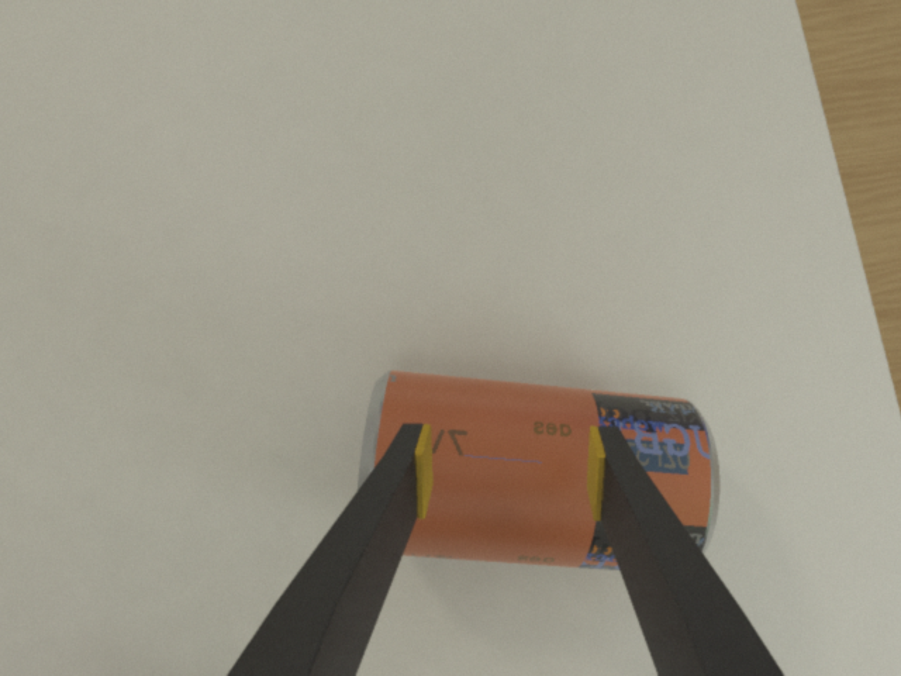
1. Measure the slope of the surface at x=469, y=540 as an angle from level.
44 deg.
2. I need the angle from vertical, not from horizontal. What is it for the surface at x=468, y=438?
71 deg.
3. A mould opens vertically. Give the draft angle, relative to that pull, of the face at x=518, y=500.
75 deg.
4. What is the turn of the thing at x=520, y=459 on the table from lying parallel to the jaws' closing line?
4 deg.
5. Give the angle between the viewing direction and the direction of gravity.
8 deg.
